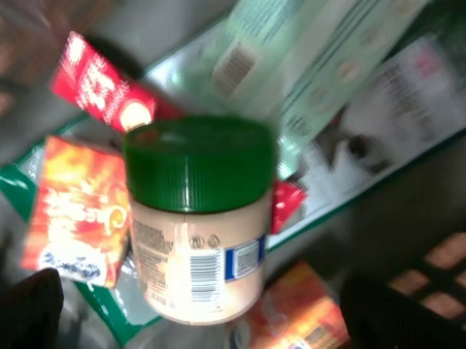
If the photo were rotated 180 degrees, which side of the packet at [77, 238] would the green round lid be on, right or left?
Left
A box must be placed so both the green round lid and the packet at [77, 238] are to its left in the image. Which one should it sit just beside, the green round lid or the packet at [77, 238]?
The green round lid
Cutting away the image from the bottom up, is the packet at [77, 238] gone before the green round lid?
Yes
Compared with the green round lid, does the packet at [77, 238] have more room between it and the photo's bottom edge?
No
